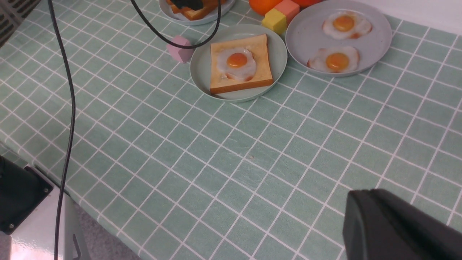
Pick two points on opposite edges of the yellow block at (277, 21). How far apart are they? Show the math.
Physical size ≈ 4.7 cm
Opposite edges: (265, 15), (286, 26)
Size in the image = √((286 - 265)² + (26 - 15)²) = 24 px
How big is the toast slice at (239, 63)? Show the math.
Physical size ≈ 10.9 cm
Opposite edges: (211, 68), (269, 59)
Size in the image = √((269 - 211)² + (68 - 59)²) = 59 px
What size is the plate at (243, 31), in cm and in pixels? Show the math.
Physical size ≈ 18.1 cm
Opposite edges: (204, 92), (276, 33)
Size in the image = √((276 - 204)² + (92 - 33)²) = 93 px
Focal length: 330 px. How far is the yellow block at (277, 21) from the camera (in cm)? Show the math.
Depth = focal length × physical size / size in the image = 330 × 4.7 / 24 = 64.6 cm
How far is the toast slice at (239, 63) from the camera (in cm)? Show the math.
Depth = focal length × physical size / size in the image = 330 × 10.9 / 59 = 61.0 cm
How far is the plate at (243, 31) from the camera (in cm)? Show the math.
Depth = focal length × physical size / size in the image = 330 × 18.1 / 93 = 64.2 cm
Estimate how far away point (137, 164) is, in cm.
56.5
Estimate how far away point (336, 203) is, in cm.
46.8
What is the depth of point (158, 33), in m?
0.69
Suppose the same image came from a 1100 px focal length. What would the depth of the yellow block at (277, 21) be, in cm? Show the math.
Depth = focal length × physical size / size in the image = 1100 × 4.7 / 24 = 215.4 cm
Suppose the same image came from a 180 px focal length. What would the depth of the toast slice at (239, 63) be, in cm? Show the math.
Depth = focal length × physical size / size in the image = 180 × 10.9 / 59 = 33.3 cm
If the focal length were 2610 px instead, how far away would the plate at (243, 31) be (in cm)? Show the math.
Depth = focal length × physical size / size in the image = 2610 × 18.1 / 93 = 508.0 cm
